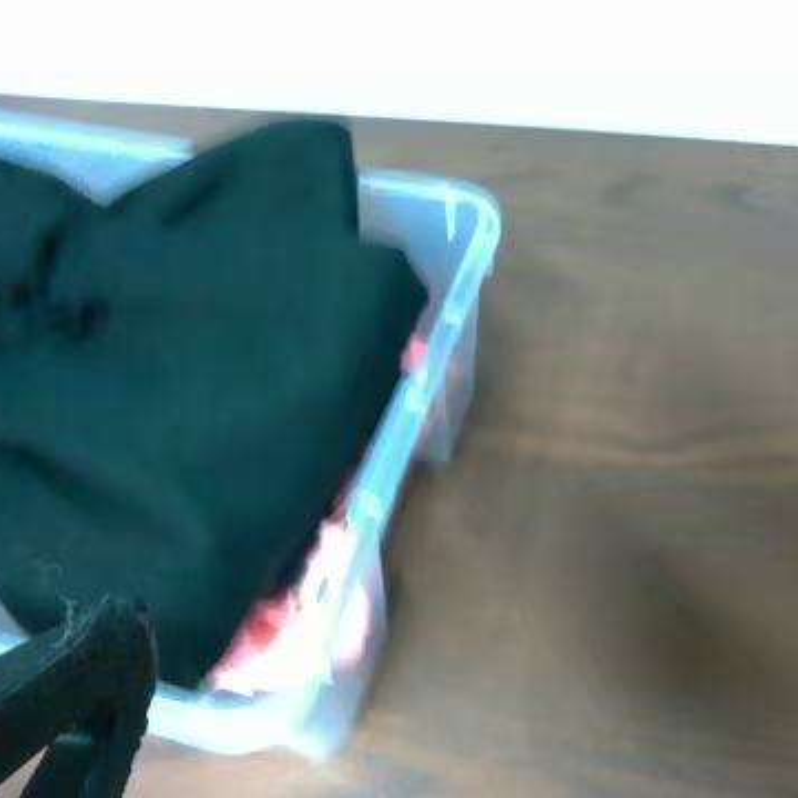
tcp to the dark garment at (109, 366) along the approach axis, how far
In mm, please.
203 mm.
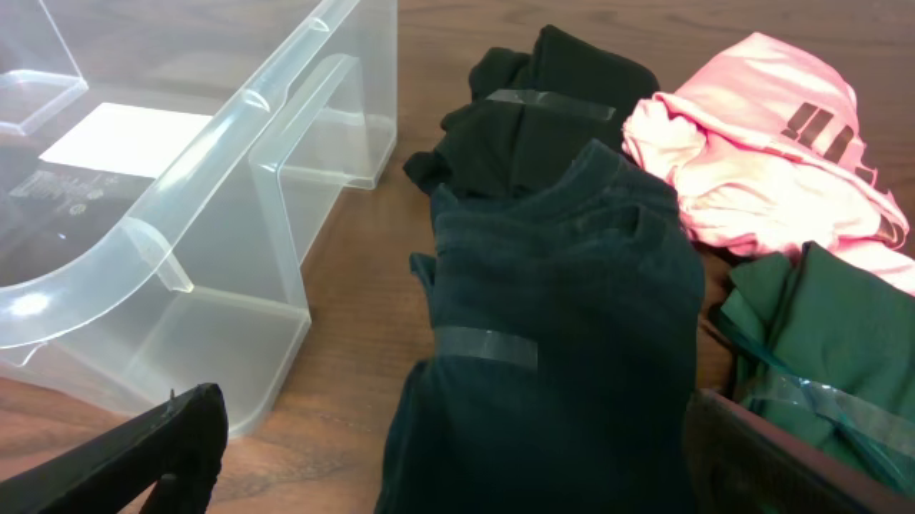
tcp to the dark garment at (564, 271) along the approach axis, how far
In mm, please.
125 mm.
